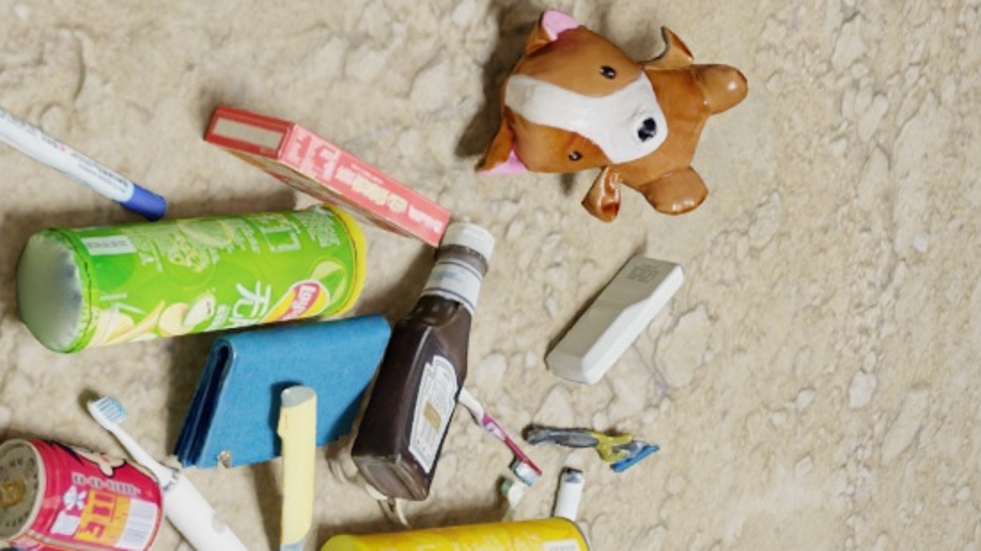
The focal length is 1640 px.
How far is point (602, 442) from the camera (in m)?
1.305
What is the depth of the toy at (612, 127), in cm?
115.1
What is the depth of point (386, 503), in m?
1.149
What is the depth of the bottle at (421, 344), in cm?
111.5
